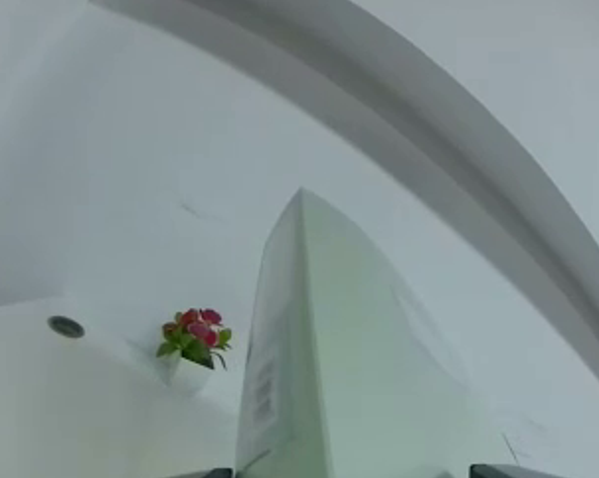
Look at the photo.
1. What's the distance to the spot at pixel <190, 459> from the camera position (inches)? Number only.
14
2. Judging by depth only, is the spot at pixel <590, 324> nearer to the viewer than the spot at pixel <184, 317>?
no
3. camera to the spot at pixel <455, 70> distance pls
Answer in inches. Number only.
20
